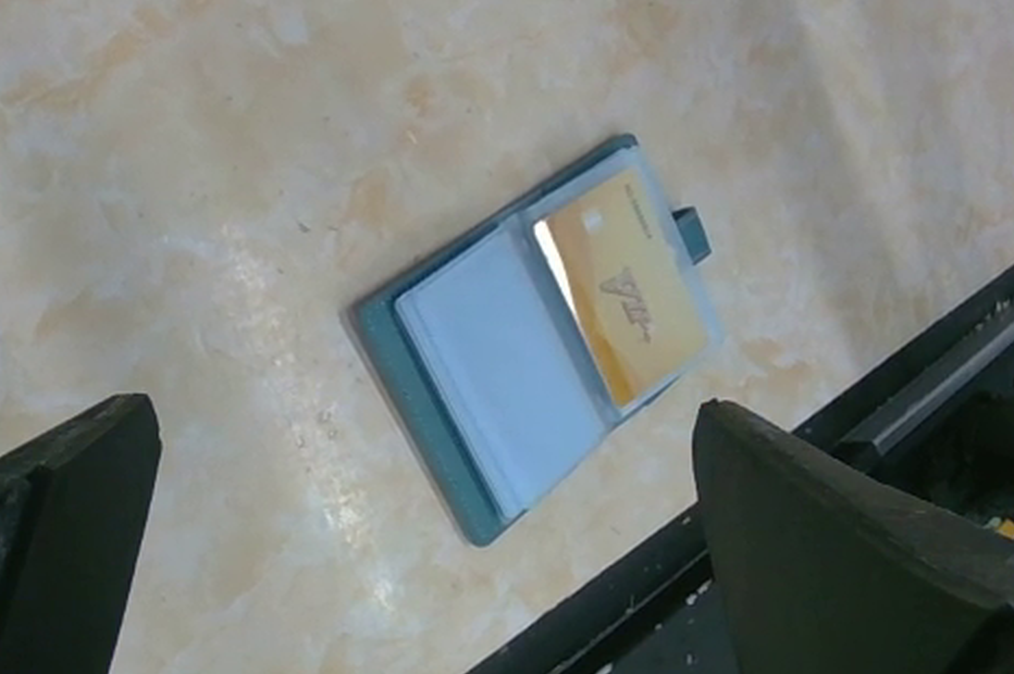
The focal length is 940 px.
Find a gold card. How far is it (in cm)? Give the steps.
Location: (603, 244)
Endpoints: (585, 193), (672, 373)
Apparent size = √((672 - 585)² + (373 - 193)²) = 200 px
Real size ≈ 8.5 cm
Distance from the camera = focal length × real size / apparent size = 940 × 8.5 / 200 = 40.0 cm
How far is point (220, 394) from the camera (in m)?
0.311
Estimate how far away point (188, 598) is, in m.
0.301
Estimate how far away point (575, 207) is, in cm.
37.6
